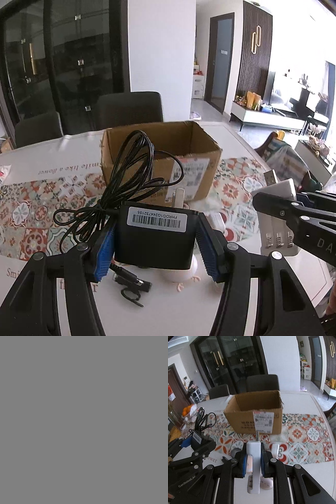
> Which is nearer in depth, the table at (60,169) or pixel (274,274)?
Pixel (274,274)
> distance from camera to pixel (251,78)?
~84.9 inches
> In terms of distance from the camera, does the black charger at (155,239) exceed pixel (235,127)? Yes or no?
No
> Measured from the camera, is pixel (26,235) farther than pixel (269,82)? Yes or no?
No
> How far are the black charger at (155,239) and the table at (60,169) from each other?
~20.9 inches
